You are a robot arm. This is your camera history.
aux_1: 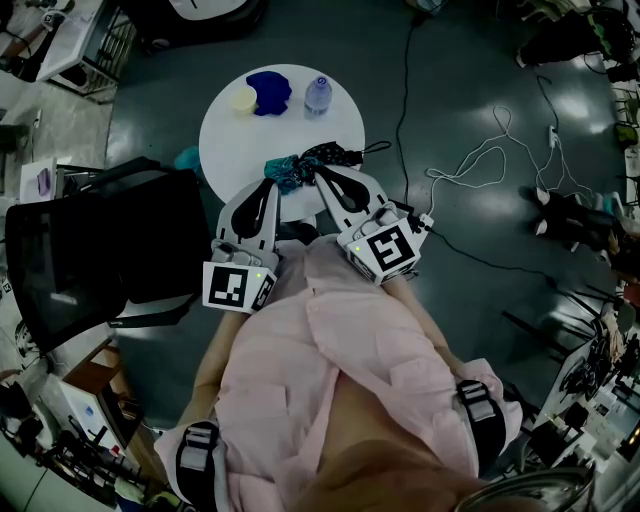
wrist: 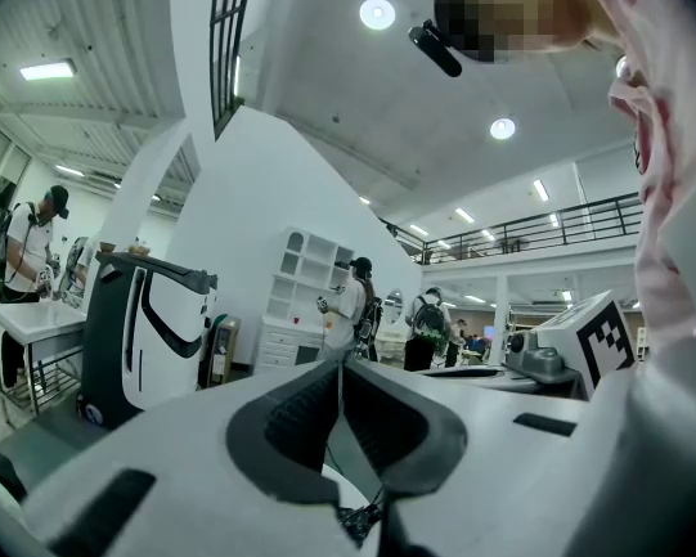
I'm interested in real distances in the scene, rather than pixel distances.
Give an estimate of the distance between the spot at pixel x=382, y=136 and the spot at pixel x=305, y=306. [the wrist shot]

17.9 feet

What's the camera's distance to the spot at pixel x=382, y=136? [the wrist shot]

16.1 feet

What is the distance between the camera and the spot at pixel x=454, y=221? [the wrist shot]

24.8 feet

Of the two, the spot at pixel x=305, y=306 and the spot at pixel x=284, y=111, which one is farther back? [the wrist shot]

The spot at pixel x=284, y=111

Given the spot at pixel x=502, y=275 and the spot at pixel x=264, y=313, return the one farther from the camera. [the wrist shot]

The spot at pixel x=502, y=275

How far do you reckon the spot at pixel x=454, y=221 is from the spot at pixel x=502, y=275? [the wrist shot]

15.3 feet

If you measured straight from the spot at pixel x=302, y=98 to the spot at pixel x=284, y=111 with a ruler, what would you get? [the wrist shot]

2.6 feet

